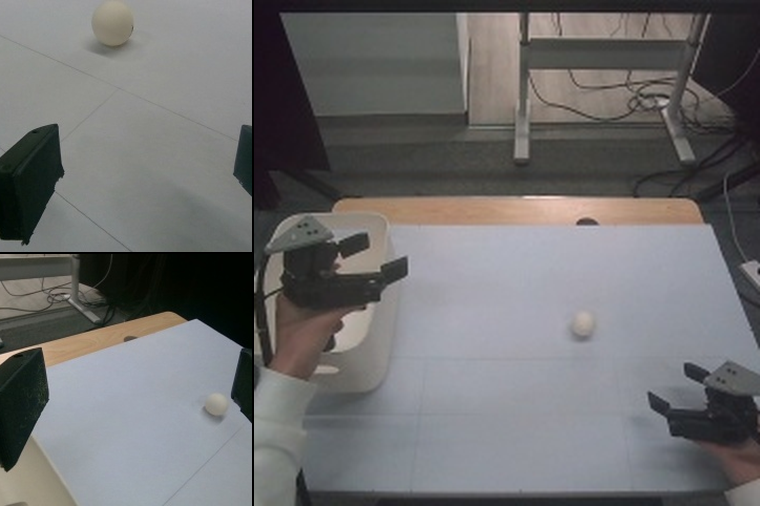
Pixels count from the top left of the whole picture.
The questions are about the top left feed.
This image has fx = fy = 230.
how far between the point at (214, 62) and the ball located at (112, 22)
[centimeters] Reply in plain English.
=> The 3D distance between the point at (214, 62) and the ball located at (112, 22) comes to 9.8 cm.
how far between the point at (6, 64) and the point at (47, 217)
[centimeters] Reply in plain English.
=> The 3D distance between the point at (6, 64) and the point at (47, 217) comes to 16.0 cm.
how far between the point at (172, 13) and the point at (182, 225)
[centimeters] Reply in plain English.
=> The 3D distance between the point at (172, 13) and the point at (182, 225) comes to 24.6 cm.
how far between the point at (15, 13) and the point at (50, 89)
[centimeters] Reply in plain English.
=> The 3D distance between the point at (15, 13) and the point at (50, 89) comes to 17.2 cm.
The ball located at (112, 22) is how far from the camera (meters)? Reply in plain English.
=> The depth of the ball located at (112, 22) is 0.201 m.
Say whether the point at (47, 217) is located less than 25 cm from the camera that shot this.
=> yes
